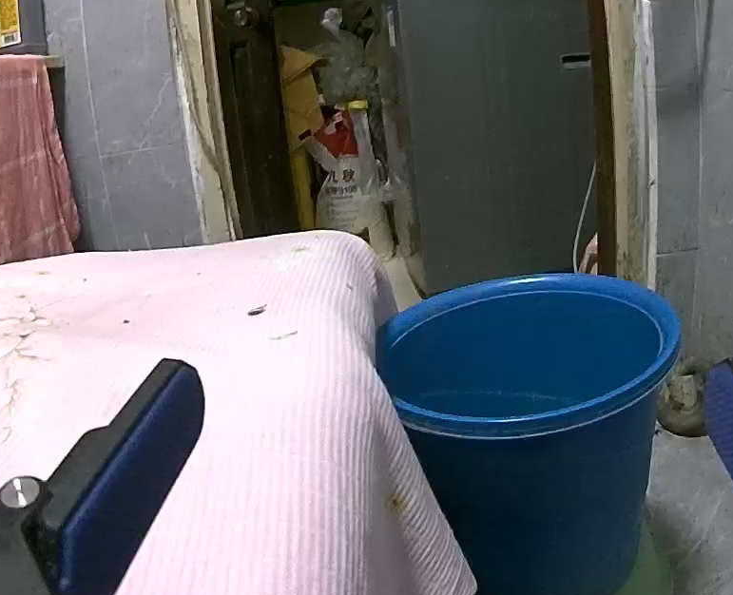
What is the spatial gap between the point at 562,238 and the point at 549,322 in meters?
0.823

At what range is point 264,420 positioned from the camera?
0.277 meters

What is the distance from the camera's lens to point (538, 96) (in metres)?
1.205

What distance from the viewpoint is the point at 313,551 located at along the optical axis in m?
0.222

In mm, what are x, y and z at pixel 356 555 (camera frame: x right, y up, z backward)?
(-7, -112, -236)

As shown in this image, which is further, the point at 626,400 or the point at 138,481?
the point at 626,400

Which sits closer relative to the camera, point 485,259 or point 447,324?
point 447,324

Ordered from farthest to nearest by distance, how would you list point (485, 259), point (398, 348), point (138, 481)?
point (485, 259) > point (398, 348) > point (138, 481)

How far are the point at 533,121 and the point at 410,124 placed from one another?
283 millimetres

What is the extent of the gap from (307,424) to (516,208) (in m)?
1.127

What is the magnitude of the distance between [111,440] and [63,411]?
0.236 m

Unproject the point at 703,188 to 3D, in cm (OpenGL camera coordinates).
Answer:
(58.3, 17.5, -88.1)

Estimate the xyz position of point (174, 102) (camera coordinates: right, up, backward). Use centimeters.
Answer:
(-31.3, 29.6, -85.5)

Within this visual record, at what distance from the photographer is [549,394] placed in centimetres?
61.2

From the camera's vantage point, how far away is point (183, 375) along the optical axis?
0.356ft

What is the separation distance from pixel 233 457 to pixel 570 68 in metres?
1.215

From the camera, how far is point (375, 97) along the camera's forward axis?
5.947 ft

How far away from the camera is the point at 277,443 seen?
0.868 feet

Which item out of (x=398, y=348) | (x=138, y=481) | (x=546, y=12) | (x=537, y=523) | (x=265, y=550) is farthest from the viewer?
(x=546, y=12)

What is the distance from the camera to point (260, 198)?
173.8 centimetres

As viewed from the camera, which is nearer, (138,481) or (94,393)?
(138,481)

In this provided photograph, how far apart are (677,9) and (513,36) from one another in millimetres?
439

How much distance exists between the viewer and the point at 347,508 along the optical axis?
250 mm
